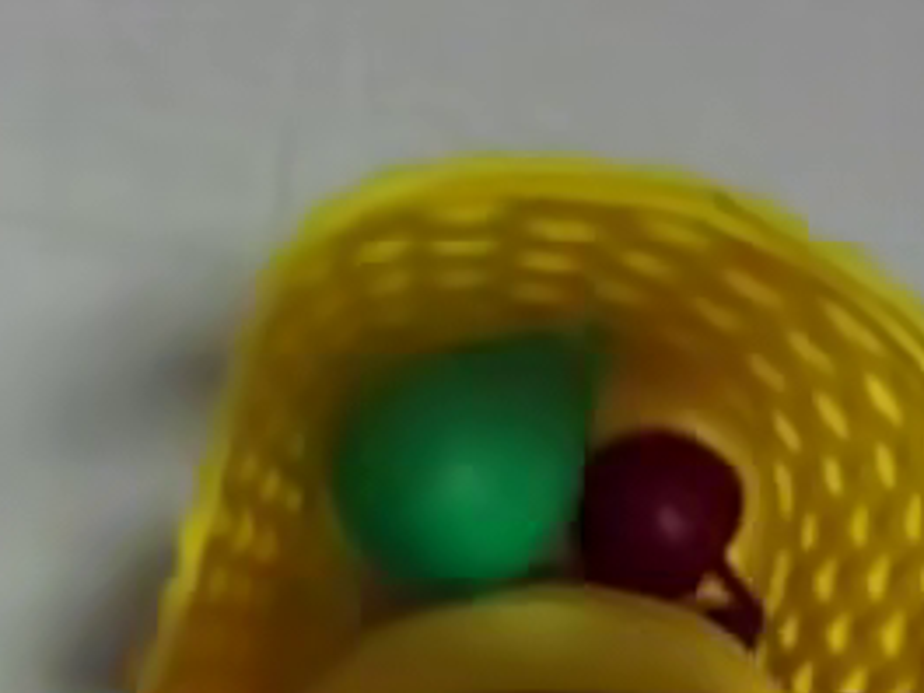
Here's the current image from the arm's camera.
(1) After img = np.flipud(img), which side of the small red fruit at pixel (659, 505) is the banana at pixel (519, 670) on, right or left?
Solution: left
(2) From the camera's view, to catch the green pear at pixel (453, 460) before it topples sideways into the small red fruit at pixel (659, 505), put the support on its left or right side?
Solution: right
